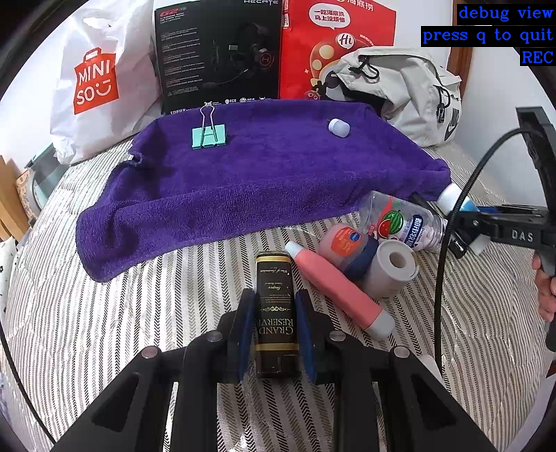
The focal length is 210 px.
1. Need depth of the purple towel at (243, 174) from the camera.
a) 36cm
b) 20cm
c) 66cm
b)
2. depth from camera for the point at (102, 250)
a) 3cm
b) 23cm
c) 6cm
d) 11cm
d)
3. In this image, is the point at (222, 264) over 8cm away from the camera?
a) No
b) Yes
b)
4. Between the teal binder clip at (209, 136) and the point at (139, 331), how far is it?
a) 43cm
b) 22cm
b)
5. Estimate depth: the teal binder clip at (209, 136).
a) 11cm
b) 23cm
b)
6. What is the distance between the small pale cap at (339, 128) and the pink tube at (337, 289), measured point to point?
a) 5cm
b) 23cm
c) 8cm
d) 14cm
b)
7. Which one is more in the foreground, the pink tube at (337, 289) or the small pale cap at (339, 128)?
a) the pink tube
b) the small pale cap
a)
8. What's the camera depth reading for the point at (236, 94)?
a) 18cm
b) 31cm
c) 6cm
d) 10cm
b)
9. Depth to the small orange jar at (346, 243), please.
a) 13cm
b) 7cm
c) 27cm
a)
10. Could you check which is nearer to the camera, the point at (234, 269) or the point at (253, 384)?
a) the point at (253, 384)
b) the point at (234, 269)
a)
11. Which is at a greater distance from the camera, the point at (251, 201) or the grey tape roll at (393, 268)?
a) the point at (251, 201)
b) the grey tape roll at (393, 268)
a)
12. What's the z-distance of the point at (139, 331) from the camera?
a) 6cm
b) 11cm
b)
